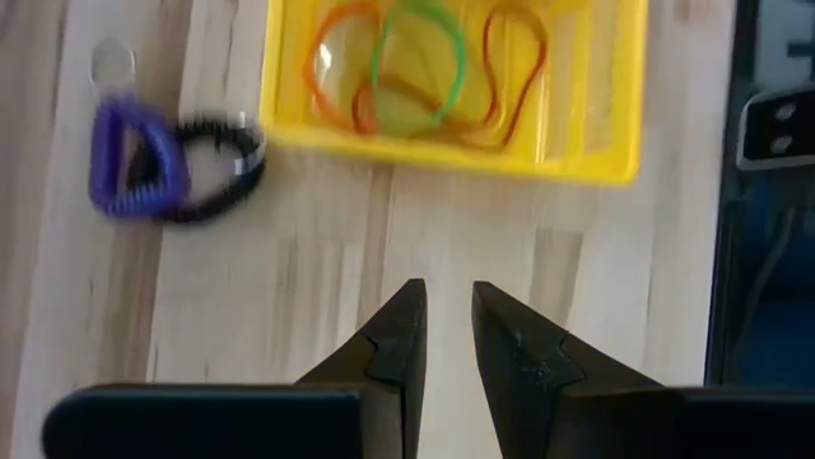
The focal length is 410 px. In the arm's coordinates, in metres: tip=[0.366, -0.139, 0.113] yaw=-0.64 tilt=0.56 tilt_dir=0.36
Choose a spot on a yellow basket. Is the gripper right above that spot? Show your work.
Yellow basket: pixel (576, 139)
Spot straight below the gripper: (368, 295)
Error right in the picture ≈ 0.094 m
Error up in the picture ≈ 0.075 m
Picture right, in the arm's axes = (cos(yaw), sin(yaw)) = (cos(-0.64), sin(-0.64)) = (0.802, -0.597)
Picture up, in the arm's axes = (-sin(yaw), cos(yaw)) = (0.597, 0.802)
Move = error right * picture right + error up * picture up = 0.094 * (0.802, -0.597) + 0.075 * (0.597, 0.802) = (0.120, 0.004) m
New position = tip + move = (0.366, -0.139) + (0.120, 0.004) = (0.486, -0.135) m
Length of the move = sqrt(0.120^2 + 0.004^2) = 0.120 m
Lined up (within 0.02 m)? 0.120 >= 0.02, so no
